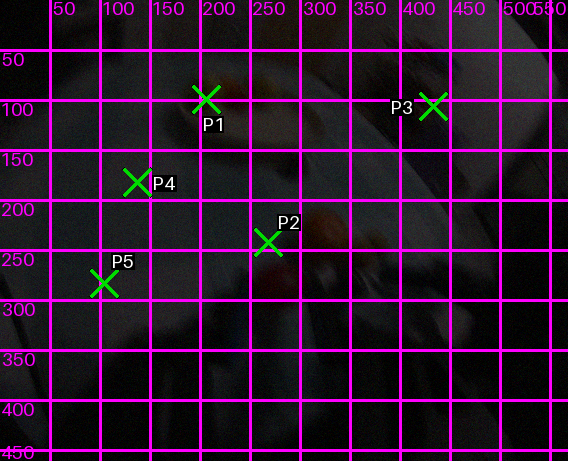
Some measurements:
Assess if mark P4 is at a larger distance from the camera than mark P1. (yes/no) no
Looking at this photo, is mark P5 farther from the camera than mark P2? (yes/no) no
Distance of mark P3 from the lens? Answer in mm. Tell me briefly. Around 1121mm.
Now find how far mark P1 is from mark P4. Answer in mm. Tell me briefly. Close to 130mm.
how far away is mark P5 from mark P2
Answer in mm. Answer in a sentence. That's roughly 125mm.
